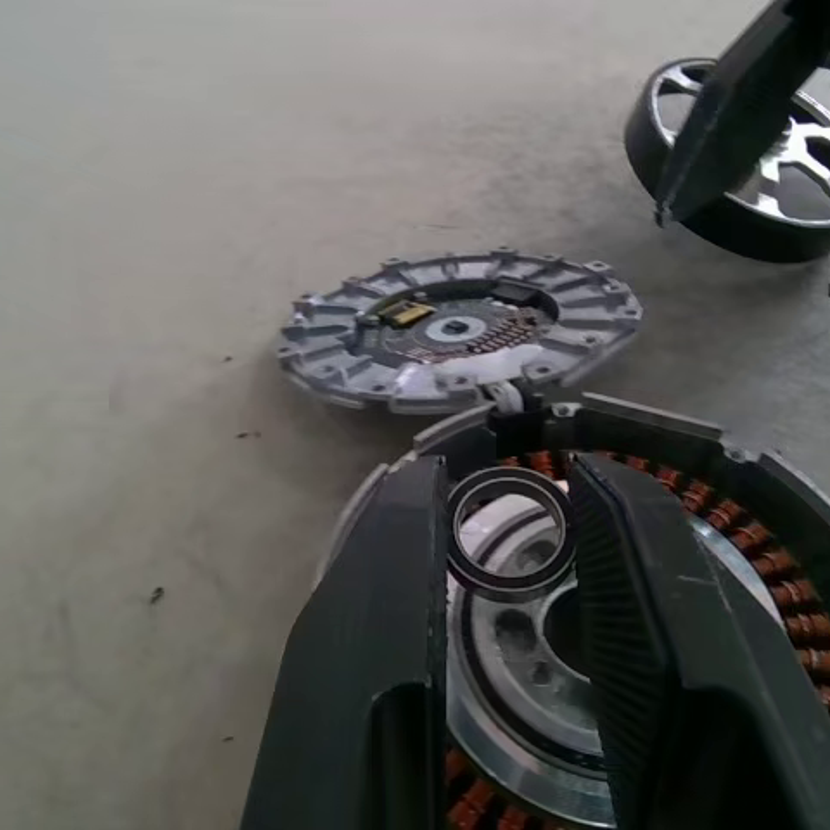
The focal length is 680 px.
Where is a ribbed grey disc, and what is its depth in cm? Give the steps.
Location: (412, 338)
Edge pixels: (277, 349), (640, 314)
Span in pixels = √((640 - 277)² + (349 - 314)²) = 365 px
Actual span ≈ 8.8 cm
Distance = focal length · actual span / span in pixels = 680 · 8.8 / 365 = 16.4 cm
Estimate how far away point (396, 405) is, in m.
0.14
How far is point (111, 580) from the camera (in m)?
0.13
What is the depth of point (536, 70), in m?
0.32
